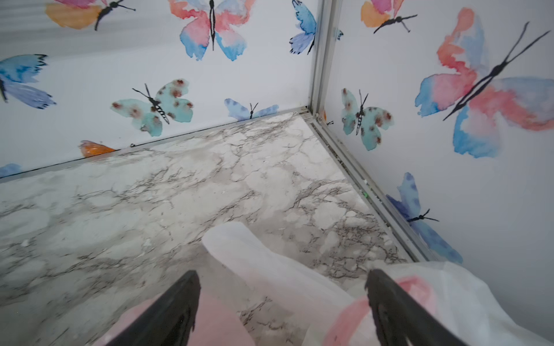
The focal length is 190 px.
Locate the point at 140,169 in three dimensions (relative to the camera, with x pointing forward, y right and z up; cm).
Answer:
(37.4, -26.7, 0.5)

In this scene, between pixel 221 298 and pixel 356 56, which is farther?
pixel 356 56

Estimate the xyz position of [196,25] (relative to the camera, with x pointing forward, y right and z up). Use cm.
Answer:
(34.5, -14.6, 24.4)

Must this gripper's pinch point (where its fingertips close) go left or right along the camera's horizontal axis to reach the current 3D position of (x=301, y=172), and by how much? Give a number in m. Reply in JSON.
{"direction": "right", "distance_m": 0.044}

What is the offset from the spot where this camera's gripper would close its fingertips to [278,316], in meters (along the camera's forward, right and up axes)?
(0.139, -0.001, -0.113)

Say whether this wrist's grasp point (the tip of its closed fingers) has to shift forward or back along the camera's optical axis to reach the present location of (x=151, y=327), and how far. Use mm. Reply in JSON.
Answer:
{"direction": "back", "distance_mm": 33}

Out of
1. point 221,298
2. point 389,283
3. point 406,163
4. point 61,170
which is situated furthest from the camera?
point 61,170

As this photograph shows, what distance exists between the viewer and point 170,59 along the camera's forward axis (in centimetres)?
36.4

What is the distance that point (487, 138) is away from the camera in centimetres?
23.8

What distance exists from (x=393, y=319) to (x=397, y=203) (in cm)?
34.9

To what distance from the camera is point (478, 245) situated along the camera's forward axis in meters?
0.273

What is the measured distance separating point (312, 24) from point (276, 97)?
16.0 cm

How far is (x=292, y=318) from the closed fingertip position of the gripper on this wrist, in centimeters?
18.0

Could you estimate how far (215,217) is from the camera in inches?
12.32

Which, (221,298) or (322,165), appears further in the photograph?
(322,165)

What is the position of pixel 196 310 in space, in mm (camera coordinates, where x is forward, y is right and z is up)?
(94, -40, -63)

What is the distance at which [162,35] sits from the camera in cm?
33.7

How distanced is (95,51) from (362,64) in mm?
471

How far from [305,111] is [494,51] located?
344mm

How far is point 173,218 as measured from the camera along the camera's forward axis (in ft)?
1.018

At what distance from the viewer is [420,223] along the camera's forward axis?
1.112ft

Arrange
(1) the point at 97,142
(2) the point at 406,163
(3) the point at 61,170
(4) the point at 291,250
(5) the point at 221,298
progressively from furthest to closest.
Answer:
(1) the point at 97,142, (3) the point at 61,170, (2) the point at 406,163, (4) the point at 291,250, (5) the point at 221,298

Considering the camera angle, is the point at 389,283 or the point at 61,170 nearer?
the point at 389,283

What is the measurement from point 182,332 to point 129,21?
420 mm

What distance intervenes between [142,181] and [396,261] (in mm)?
439

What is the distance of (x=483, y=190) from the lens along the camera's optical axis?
0.256 metres

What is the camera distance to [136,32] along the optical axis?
322 mm
